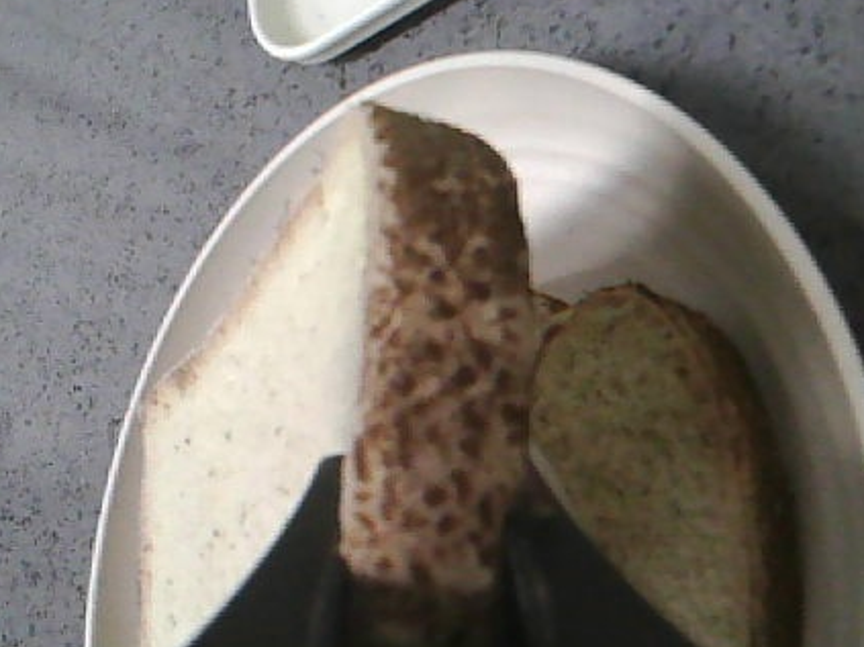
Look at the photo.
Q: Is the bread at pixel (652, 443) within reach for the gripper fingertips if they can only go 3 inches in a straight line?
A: yes
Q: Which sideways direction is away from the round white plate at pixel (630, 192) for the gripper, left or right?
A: left
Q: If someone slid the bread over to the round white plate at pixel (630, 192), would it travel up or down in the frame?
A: up
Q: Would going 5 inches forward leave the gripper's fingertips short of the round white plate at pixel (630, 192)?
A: no
